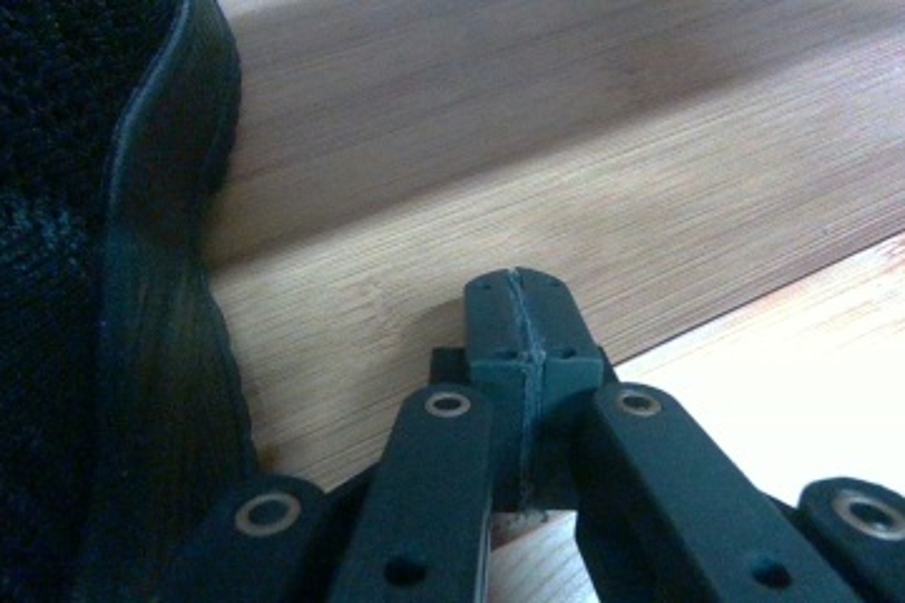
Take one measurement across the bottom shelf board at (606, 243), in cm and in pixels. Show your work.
True span ≈ 15.7 cm
Edges: (209, 243), (873, 243)
Span in the image = 873 - 209 = 664 px
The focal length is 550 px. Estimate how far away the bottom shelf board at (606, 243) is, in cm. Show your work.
Depth = focal length * true span / span in the image = 550 * 15.7 / 664 = 13.0 cm
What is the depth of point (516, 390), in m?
0.078
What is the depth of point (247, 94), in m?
0.157
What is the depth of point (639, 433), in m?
0.066
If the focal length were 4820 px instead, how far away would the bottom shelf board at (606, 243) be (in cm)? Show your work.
Depth = focal length * true span / span in the image = 4820 * 15.7 / 664 = 114.0 cm
